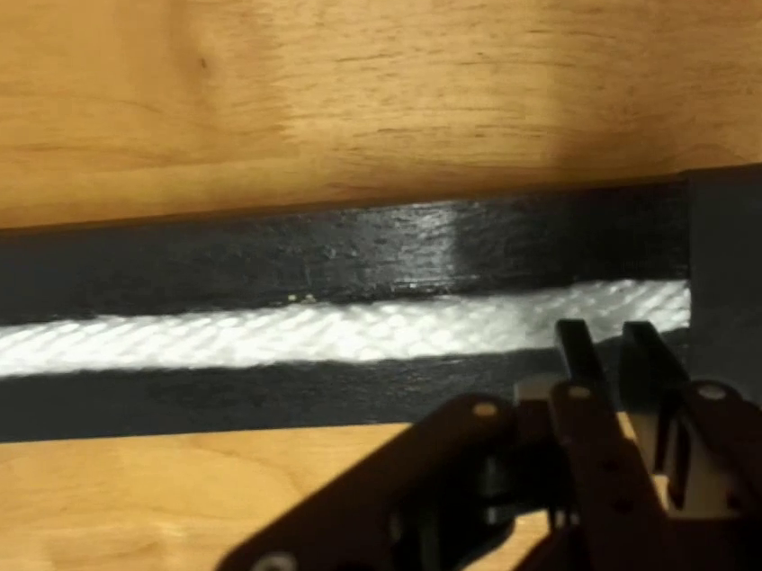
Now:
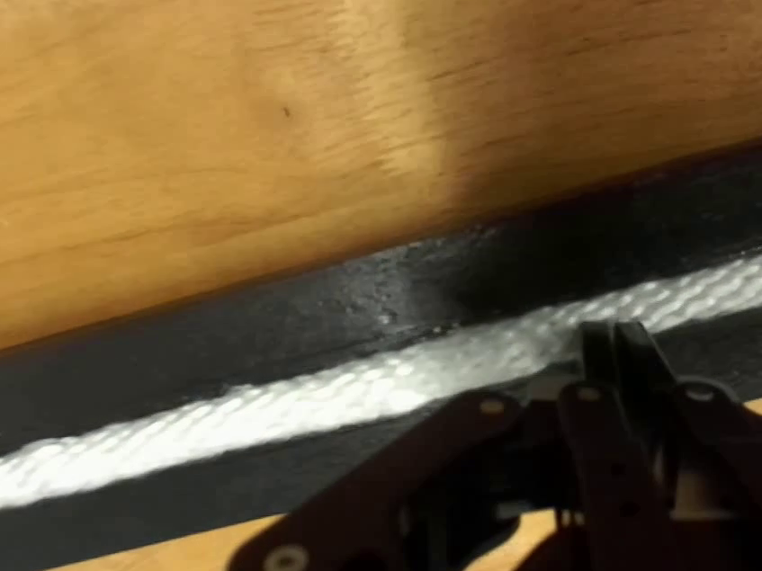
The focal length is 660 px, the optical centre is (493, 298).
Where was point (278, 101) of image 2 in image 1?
[197, 52]
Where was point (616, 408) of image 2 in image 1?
on the gripper
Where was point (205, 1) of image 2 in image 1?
out of view
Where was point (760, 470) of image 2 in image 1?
on the gripper
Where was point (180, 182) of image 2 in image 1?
[97, 107]
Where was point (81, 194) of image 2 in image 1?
[5, 100]
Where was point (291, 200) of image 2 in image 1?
[194, 146]
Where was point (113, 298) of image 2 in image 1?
[17, 204]
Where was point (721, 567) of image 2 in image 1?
on the gripper
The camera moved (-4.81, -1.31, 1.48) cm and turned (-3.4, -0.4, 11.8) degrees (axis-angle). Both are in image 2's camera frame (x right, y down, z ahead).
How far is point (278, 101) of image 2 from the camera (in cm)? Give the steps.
In image 1: (197, 52)
Lens distortion: small
Without the rotation = (197, 52) rotated by (3.4, 0.4, -11.8) degrees = (147, 75)
Parallax in x = 147 - 278 = -131 px
Pixels from centre = 147 - 493 = -346 px
Depth = (focal length * move right - pixels from centre * move ahead) / parallax = (660 * (-4.81) - (-346) * 1.48) / (-131) = (-3174.6 - (-512.08)) / (-131) = -2662.52 / (-131) = 20.3 cm
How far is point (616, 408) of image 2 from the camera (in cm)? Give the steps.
In image 1: it moves with the camera, so can't triangulate
Depth ≈ 12.2 cm
